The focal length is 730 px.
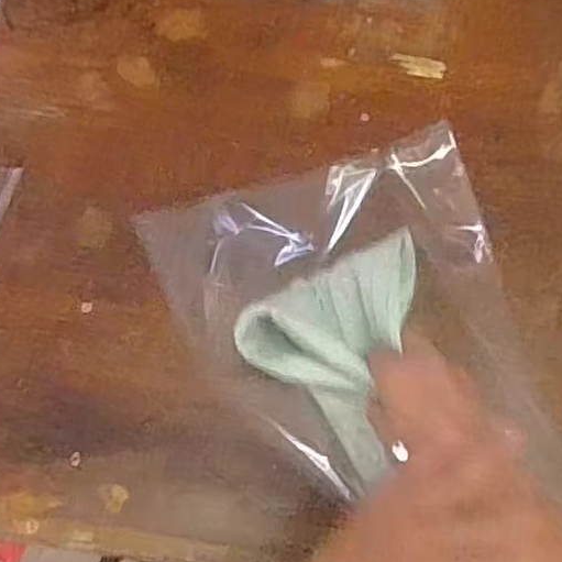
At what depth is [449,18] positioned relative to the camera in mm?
727

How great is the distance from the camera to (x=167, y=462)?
61.4 centimetres

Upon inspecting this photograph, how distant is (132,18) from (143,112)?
10.7 centimetres

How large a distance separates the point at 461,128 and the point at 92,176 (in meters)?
0.357

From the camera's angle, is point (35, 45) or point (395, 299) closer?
point (395, 299)

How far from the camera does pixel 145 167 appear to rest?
68.6cm

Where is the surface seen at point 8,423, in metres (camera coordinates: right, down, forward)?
(-0.231, 0.119, 0.622)

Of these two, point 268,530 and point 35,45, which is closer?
point 268,530

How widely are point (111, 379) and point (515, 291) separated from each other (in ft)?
1.188

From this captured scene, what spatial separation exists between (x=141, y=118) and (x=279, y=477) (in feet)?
1.170

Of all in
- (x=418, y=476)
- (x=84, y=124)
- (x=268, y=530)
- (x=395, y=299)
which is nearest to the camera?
(x=418, y=476)

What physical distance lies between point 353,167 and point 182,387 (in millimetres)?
238

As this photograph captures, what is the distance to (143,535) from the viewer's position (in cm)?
60.2

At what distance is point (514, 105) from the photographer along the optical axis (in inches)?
28.05

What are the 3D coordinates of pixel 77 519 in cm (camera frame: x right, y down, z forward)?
(-16.6, 19.3, 60.6)

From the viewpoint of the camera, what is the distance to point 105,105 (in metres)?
0.696

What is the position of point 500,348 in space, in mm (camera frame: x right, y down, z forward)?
(189, 56, 640)

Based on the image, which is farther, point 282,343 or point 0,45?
point 0,45

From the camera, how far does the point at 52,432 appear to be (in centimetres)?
62.3

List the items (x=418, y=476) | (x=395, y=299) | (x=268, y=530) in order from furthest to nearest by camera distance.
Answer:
(x=268, y=530) → (x=395, y=299) → (x=418, y=476)

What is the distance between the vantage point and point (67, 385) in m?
0.634

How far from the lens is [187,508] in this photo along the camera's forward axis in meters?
0.606

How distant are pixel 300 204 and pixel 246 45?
0.663ft
